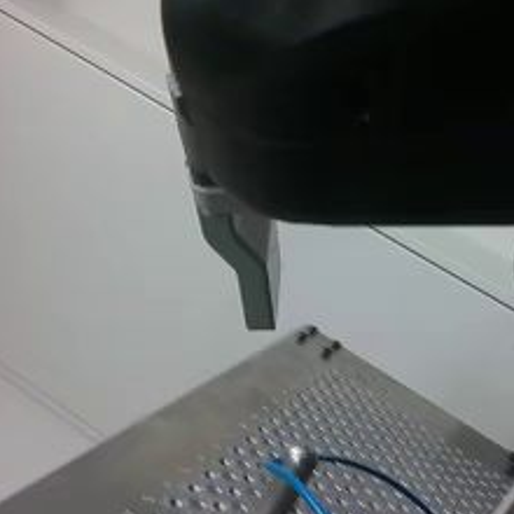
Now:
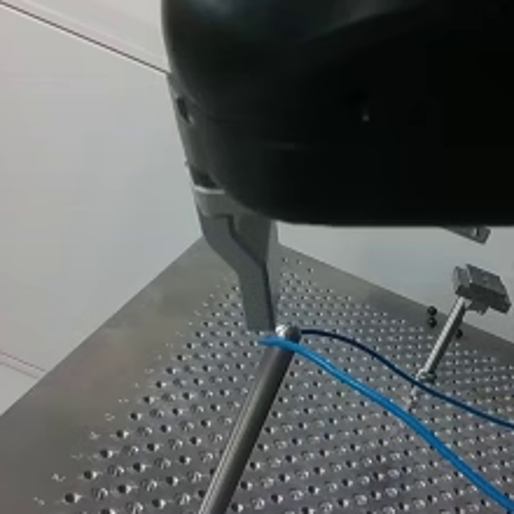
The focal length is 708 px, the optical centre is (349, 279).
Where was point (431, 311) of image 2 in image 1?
[513, 458]
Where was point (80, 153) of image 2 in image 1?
[194, 242]
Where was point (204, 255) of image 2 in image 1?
[278, 357]
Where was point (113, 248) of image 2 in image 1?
[207, 338]
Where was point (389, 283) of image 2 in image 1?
[476, 418]
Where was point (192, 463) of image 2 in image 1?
out of view
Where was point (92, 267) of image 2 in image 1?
[184, 353]
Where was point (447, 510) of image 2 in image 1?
out of view
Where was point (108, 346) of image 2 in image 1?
[151, 437]
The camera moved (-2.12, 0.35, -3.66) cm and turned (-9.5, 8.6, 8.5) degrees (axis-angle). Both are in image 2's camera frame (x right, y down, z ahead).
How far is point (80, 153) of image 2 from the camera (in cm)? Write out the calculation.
Match in image 1: (194, 242)
Lens distortion: small
Without the rotation = (194, 242) rotated by (9.5, -8.6, -8.5) degrees = (60, 151)
Parallax in x = 60 − 80 = -20 px
Pixels from centre = 60 − 349 = -289 px
Depth = (focal length × move right − pixels from centre × move ahead) ÷ parallax = (708 × (-2.12) − (-289) × (-3.66)) ÷ (-20) = (-1500.96 − 1057.74) ÷ (-20) = -2558.7 ÷ (-20) = 127.9 cm
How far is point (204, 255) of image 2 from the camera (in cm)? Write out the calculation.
Match in image 1: (278, 357)
Lens distortion: small
Without the rotation = (278, 357) rotated by (9.5, -8.6, -8.5) degrees = (173, 258)
Parallax in x = 173 − 204 = -31 px
Pixels from centre = 173 − 349 = -176 px
Depth = (focal length × move right − pixels from centre × move ahead) ÷ parallax = (708 × (-2.12) − (-176) × (-3.66)) ÷ (-31) = (-1500.96 − 644.16) ÷ (-31) = -2145.12 ÷ (-31) = 69.2 cm
